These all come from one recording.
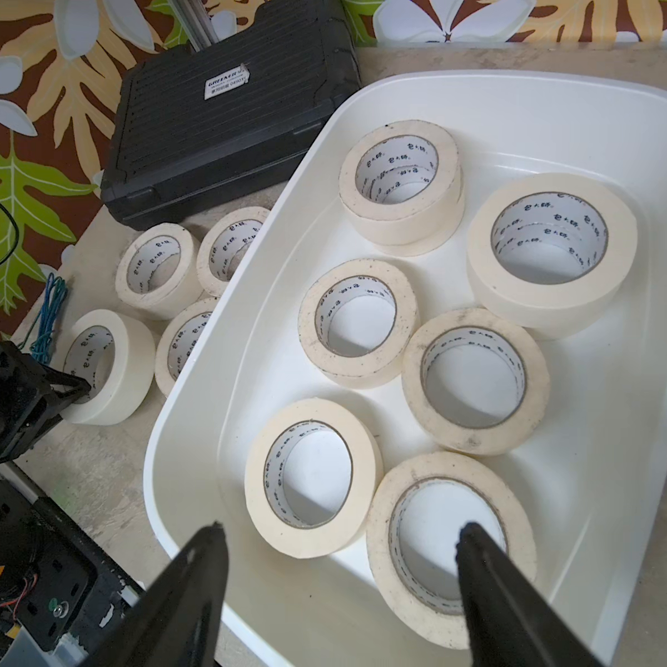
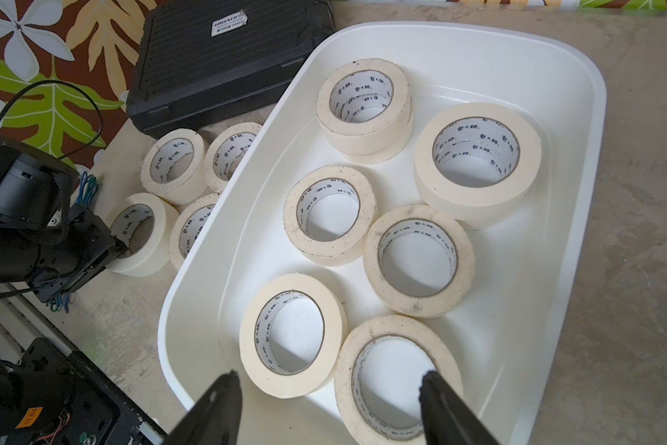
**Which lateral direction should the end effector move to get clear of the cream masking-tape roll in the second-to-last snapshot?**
left

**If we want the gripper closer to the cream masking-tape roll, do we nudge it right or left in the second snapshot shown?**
right

